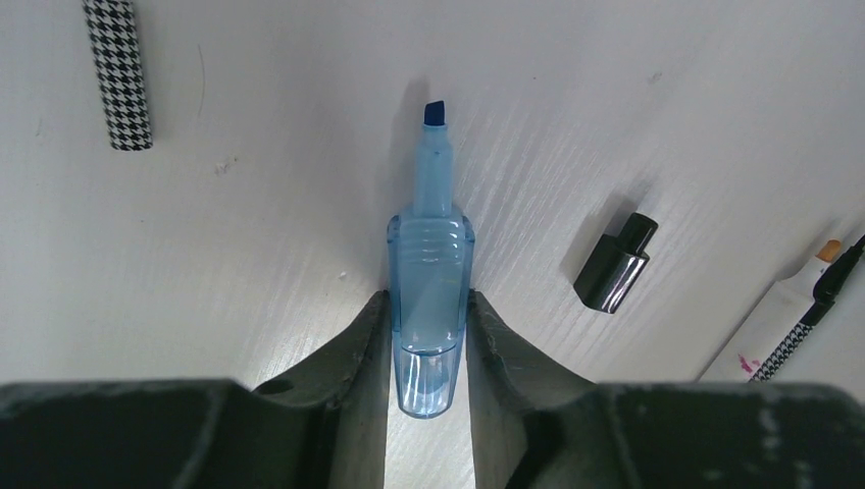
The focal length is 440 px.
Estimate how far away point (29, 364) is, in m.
0.15
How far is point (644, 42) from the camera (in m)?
0.11
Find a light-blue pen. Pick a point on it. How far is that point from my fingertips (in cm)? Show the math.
Where the fingertips would meet: at (430, 298), depth ≈ 14.9 cm
Light-blue pen: at (430, 234), depth ≈ 12.8 cm
Forward = object depth − fingertip depth = 12.8 − 14.9 = -2.1 cm
Right of the fingertips ≈ 0.0 cm
Down from the fingertips ≈ -2.1 cm
Straight-line distance = √(forward² + right² + down²) = √((-2.1)² + 0.0² + (-2.1)²) = 3.0 cm
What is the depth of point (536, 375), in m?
0.08
